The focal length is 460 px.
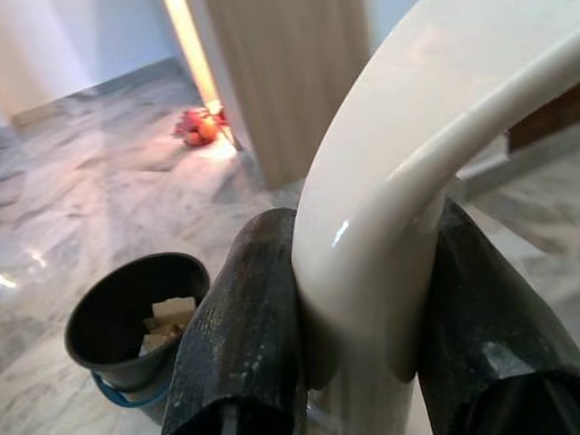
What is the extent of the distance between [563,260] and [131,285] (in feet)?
3.126

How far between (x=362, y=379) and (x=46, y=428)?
119.6 cm

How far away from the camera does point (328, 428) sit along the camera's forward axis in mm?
83

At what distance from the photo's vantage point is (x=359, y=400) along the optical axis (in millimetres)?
76

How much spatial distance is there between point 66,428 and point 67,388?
0.371 ft

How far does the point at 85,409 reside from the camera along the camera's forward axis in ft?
3.407

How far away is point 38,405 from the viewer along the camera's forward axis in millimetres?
1082

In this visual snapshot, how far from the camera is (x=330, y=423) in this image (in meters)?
0.082

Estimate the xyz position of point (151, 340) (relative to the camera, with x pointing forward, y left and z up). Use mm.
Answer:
(969, 294, -263)

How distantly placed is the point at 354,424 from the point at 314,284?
0.111 ft

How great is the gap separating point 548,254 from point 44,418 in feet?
4.009

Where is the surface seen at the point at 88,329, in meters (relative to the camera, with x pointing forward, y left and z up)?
(0.902, 0.398, -0.222)

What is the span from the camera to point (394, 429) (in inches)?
3.50

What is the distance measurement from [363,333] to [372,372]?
0.010 metres

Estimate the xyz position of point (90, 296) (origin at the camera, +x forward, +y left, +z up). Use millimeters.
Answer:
(922, 402, -161)

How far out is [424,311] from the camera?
68 millimetres

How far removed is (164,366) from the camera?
810mm

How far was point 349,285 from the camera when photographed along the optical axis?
0.061 m
